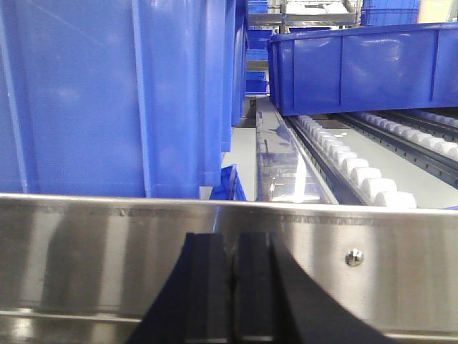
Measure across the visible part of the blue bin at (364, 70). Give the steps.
Actual size ≈ 17.0 cm
Edge pixels: (362, 28), (367, 109)
Apparent size = √((367 − 362)² + (109 − 28)²) = 81 px
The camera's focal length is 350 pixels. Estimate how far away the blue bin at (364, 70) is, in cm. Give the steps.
Distance from the camera = focal length × actual size ÷ apparent size = 350 × 17.0 ÷ 81 = 73.5 cm
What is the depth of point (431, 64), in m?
0.733
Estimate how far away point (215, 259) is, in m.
0.094
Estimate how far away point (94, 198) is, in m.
0.190
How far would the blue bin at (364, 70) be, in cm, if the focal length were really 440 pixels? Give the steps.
Distance from the camera = focal length × actual size ÷ apparent size = 440 × 17.0 ÷ 81 = 92.3 cm
